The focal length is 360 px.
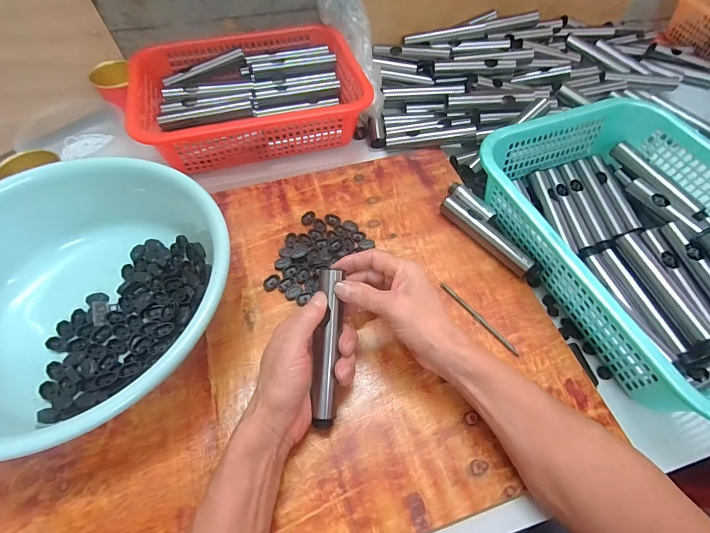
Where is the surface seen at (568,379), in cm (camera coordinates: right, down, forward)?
(23.0, 12.1, 38.8)

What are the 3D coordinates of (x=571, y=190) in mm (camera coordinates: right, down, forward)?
(311, -110, 517)

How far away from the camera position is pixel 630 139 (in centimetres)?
52.7

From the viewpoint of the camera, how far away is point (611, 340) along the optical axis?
1.234 ft

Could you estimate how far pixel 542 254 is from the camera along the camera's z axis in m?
0.428

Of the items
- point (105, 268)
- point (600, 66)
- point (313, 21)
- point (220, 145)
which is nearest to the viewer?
point (105, 268)

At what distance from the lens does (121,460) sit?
0.337 meters

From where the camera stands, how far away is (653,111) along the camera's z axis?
0.497 m

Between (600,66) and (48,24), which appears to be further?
(600,66)

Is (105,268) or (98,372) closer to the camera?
(98,372)

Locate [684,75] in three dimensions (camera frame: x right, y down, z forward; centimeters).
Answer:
(64.1, -37.1, 70.0)

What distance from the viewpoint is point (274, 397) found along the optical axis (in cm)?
29.7

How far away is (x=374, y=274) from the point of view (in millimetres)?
371

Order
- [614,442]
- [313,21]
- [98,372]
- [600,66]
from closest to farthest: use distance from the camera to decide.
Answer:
[614,442], [98,372], [313,21], [600,66]

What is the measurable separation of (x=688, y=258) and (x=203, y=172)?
649 millimetres

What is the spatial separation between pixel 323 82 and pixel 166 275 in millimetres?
399

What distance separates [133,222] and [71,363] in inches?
7.00

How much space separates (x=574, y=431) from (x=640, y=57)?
0.781 metres

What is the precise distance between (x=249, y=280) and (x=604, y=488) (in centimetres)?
39.4

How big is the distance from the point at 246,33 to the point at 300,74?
0.118m

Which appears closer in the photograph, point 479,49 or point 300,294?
point 300,294

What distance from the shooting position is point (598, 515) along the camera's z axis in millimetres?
283

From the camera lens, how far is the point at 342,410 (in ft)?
1.205
